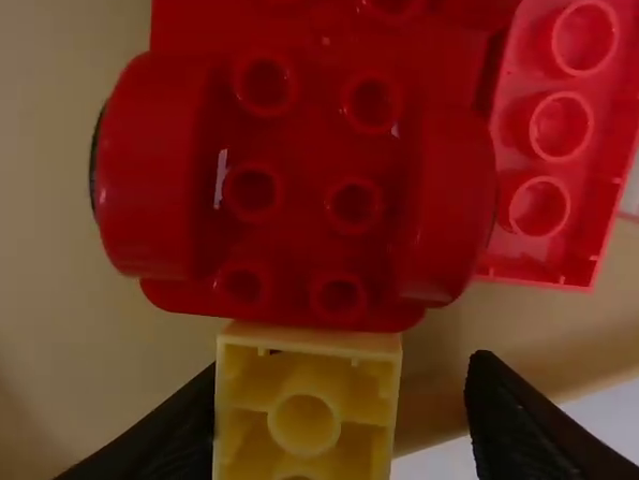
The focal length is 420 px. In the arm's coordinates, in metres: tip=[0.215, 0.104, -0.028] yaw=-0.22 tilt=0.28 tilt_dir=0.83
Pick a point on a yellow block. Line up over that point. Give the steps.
Yellow block: at (302, 421)
Going straight down, the gripper lands at: (354, 378)
Offset right in the picture ≈ -0.013 m
Offset up in the picture ≈ 0.007 m, ignoring height (the point only appears below the landing spot because of the viewpoint)
Picture right, in the arm's axes = (cos(yaw), sin(yaw)) = (cos(-0.22), sin(-0.22)) = (0.976, -0.218)
Picture up, in the arm's axes = (-sin(yaw), cos(yaw)) = (0.218, 0.976)
Move = offset right × picture right + offset up × picture up = -0.013 × (0.976, -0.218) + 0.007 × (0.218, 0.976) = (-0.011, 0.010) m
Target = tip + move = (0.215, 0.104) + (-0.011, 0.010) = (0.204, 0.114) m
Length of the move = √((-0.011)² + 0.010²) = 0.015 m
Lined up before moving (within 0.02 m)? 0.015 < 0.02, so yes
